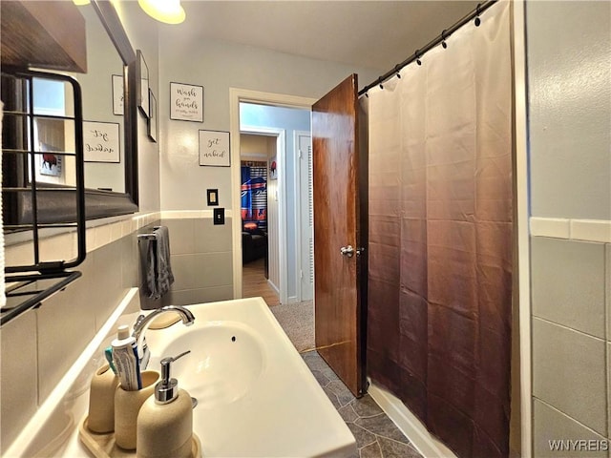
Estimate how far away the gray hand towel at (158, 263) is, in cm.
128.2
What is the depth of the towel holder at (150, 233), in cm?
122.1
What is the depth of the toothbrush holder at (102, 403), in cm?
50.0
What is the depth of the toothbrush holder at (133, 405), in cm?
46.9
